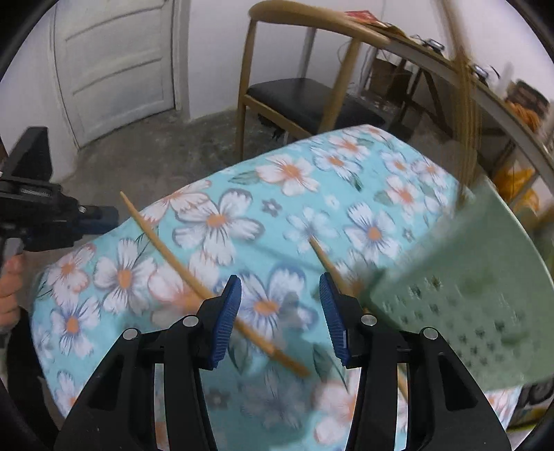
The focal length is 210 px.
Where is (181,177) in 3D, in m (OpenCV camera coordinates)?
(-0.463, -0.229, 0.870)

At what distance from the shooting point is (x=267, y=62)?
112.6 centimetres

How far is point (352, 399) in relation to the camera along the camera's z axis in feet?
0.356

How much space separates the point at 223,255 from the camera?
15.8 centimetres

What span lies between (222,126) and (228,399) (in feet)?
4.320

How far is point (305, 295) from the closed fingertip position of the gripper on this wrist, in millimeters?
33

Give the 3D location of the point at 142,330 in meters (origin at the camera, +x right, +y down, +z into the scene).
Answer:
(-0.100, 0.072, 0.113)

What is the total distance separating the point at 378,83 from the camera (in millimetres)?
1058

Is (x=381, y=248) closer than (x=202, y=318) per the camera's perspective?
No

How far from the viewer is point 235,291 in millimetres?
109

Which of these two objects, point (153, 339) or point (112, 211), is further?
point (112, 211)

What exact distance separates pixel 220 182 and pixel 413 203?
23.6cm

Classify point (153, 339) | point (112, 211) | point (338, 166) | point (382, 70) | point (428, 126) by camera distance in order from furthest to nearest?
1. point (382, 70)
2. point (428, 126)
3. point (338, 166)
4. point (112, 211)
5. point (153, 339)

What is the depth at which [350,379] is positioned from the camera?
11.8cm

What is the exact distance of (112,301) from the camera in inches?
4.60

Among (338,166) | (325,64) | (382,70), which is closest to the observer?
(338,166)

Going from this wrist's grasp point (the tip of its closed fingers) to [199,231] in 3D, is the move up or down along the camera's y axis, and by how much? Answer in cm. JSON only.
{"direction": "up", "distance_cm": 3.4}

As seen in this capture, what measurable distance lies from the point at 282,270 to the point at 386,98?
57.66 inches

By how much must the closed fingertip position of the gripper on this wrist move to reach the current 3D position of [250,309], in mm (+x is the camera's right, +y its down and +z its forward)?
(-24, 21, 13)

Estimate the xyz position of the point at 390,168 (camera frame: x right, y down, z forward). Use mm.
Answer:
(155, -88, 274)

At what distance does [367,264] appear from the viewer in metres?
0.180

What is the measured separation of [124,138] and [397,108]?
63.16 inches

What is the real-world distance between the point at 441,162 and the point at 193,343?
3.759ft

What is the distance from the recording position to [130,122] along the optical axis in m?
1.079

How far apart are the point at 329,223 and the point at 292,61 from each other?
5.179ft

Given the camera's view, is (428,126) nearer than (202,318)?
No

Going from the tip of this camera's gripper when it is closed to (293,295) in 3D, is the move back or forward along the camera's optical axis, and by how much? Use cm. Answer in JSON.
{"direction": "forward", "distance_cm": 2.4}
